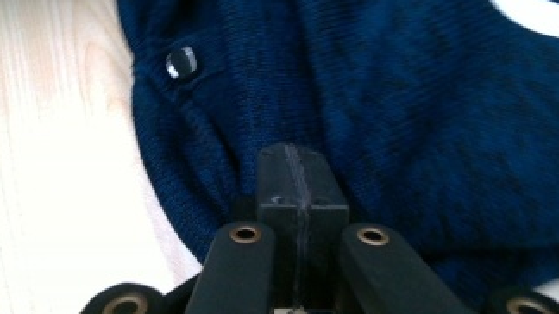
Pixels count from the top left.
Q: Find the distance between the garment and the camera. (Unit: m) No need to be exact.
A: 0.14 meters
Q: Please compute the straight-line distance between the garment at (418, 69) and the small metal snap at (180, 62). (Unit: m) No need to be exact.
A: 0.10 meters
Q: Distance of the small metal snap from the lens in m? No need to be exact.
A: 0.17 meters
